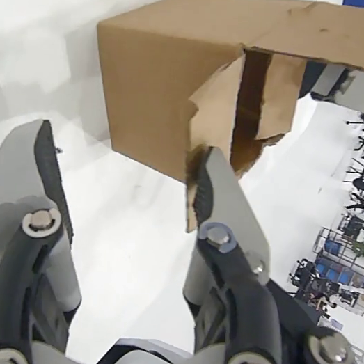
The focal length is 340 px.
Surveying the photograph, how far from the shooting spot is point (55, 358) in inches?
2.49

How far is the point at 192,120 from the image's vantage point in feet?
0.384

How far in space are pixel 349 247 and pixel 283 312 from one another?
8483mm

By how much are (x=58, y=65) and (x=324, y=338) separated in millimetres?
147

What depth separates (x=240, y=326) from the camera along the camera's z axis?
74mm

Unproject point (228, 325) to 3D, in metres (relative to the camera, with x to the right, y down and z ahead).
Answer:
(0.010, 0.031, 0.076)

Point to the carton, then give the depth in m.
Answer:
(152, 88), 0.162 m

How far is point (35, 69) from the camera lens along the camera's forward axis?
0.463ft

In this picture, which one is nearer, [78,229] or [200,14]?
[200,14]

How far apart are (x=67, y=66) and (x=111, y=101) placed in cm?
3.4

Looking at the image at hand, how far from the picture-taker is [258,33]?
0.457 feet

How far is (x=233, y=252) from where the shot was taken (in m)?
0.093

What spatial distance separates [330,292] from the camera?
7400mm

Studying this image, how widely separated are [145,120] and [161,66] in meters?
0.034

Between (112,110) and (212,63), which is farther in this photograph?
(112,110)

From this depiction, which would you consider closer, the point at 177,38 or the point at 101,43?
the point at 177,38

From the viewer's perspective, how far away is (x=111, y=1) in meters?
0.164

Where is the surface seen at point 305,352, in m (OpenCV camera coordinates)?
(0.027, 0.037, 0.080)
